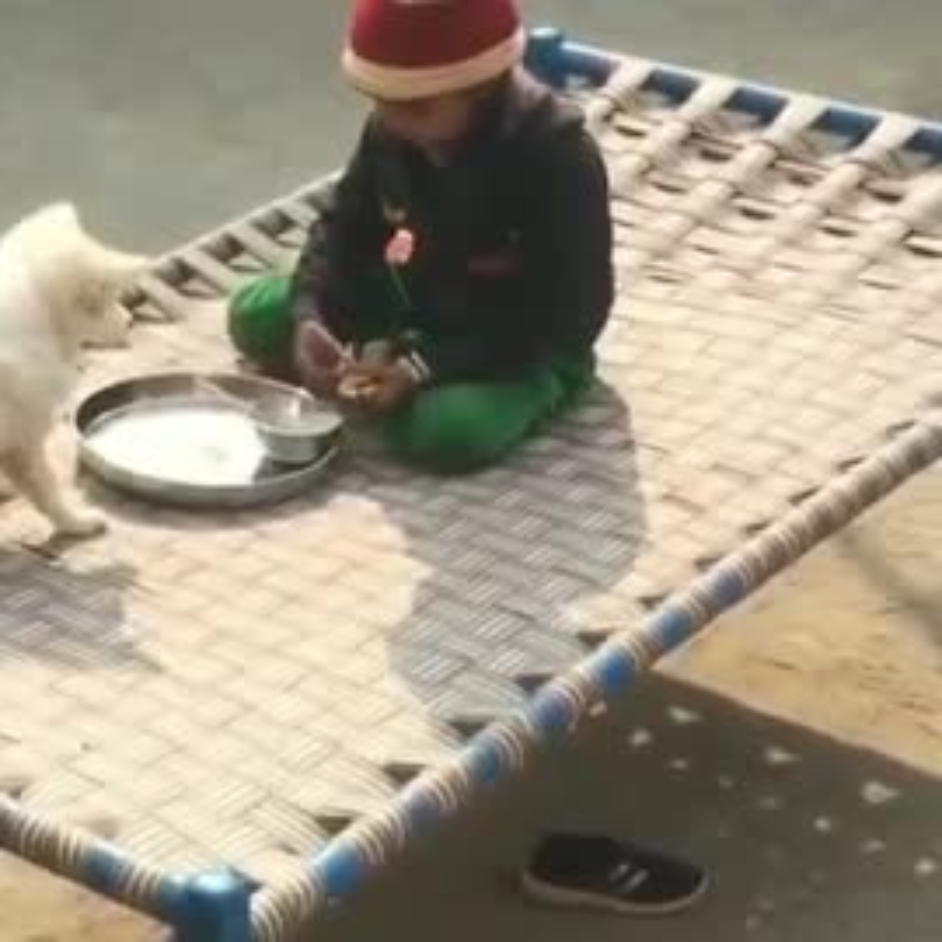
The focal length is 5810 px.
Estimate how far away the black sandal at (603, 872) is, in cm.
632.7
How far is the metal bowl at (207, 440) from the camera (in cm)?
641.7
